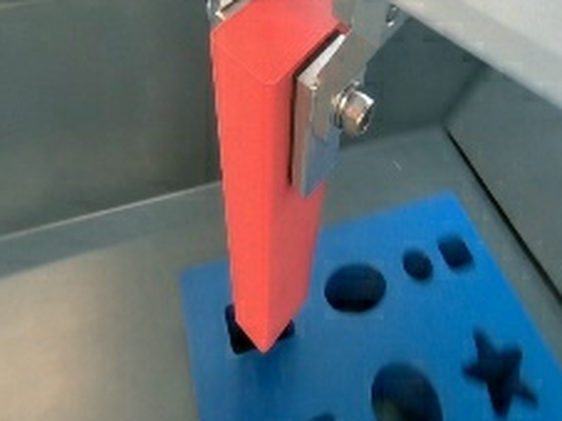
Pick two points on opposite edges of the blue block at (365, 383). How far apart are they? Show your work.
Physical size ~ 22.8 cm
Edge pixels: (198, 404), (552, 360)
Size in pixels = sqrt((552 - 198)**2 + (404 - 360)**2) = 357 px
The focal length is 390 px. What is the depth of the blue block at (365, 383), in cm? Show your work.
Distance = focal length * physical size / size in pixels = 390 * 22.8 / 357 = 24.9 cm
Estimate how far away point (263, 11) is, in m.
0.12
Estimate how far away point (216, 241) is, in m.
0.35
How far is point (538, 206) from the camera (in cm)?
34.6
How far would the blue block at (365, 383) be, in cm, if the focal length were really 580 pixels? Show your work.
Distance = focal length * physical size / size in pixels = 580 * 22.8 / 357 = 37.0 cm
